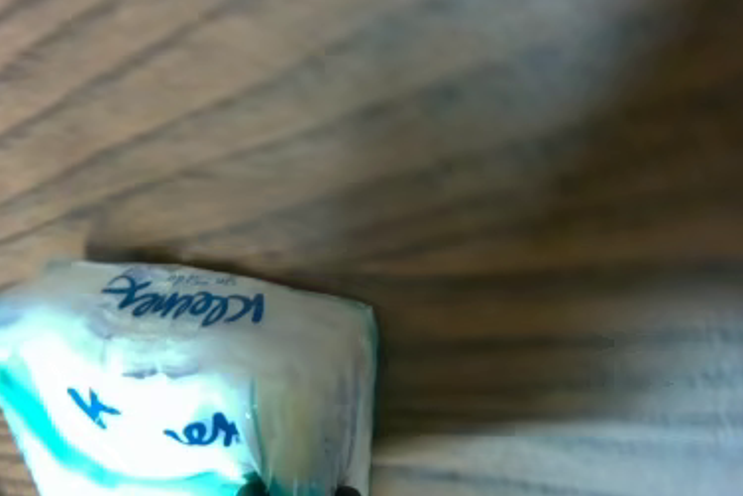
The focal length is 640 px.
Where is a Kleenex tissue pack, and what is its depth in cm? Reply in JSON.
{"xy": [181, 375], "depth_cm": 8.1}
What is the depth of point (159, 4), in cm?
7.8
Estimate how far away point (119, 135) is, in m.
0.091
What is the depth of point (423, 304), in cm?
8.4
